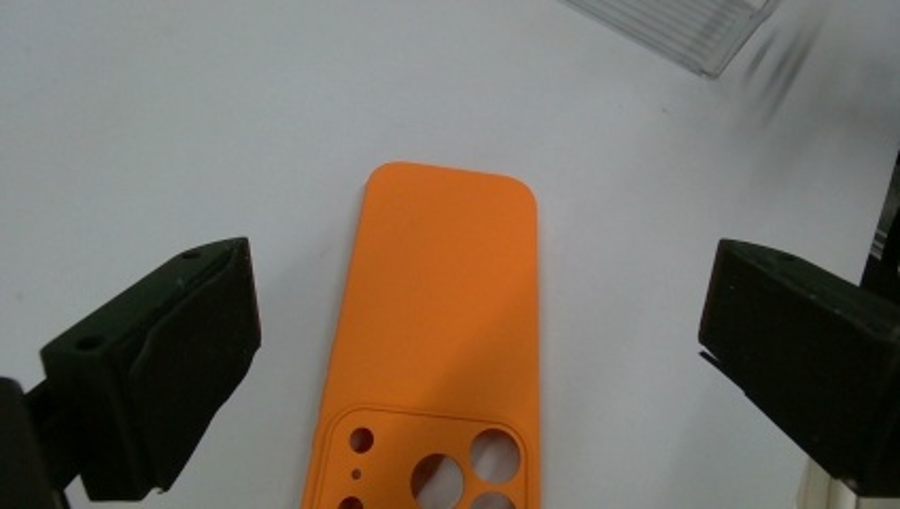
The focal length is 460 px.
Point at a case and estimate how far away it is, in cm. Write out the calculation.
Position in the image: (440, 342)
Endpoints: (336, 336), (538, 336)
Apparent size = 538 − 336 = 202 px
True size ≈ 7.4 cm
Distance from the camera = focal length × true size ÷ apparent size = 460 × 7.4 ÷ 202 = 16.9 cm
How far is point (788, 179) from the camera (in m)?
0.245
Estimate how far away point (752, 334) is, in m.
0.079
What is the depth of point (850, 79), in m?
0.294
